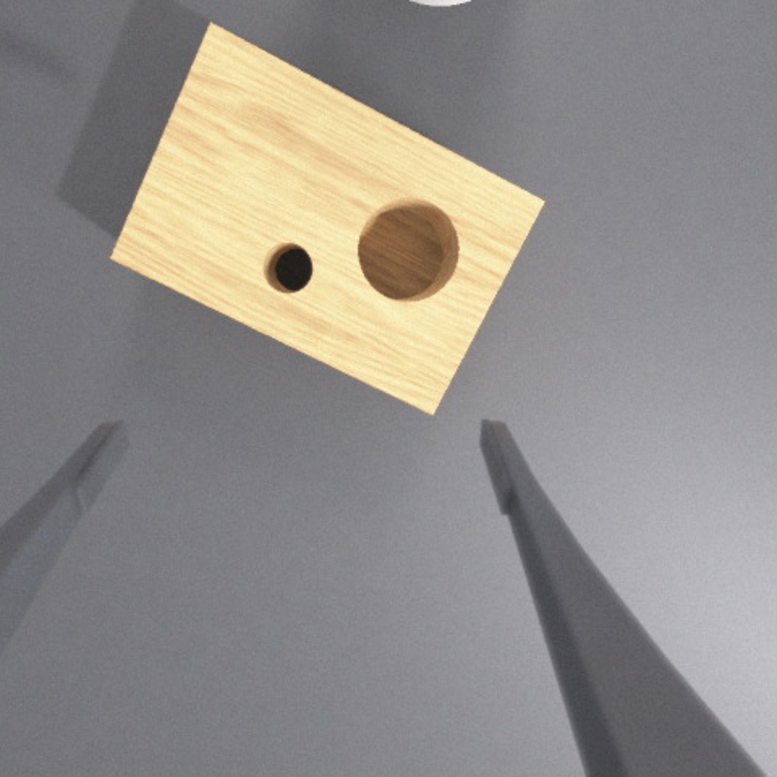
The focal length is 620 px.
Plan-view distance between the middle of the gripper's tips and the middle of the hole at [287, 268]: 0.032 metres
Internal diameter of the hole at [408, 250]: 0.035 metres
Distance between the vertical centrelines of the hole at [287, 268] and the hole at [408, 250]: 0.042 metres
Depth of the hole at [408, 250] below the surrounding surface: 0.035 metres
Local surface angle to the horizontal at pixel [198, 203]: 0 degrees
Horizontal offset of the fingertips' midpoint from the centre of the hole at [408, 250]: 0.046 metres
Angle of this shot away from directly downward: 11 degrees
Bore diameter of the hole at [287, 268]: 0.017 metres
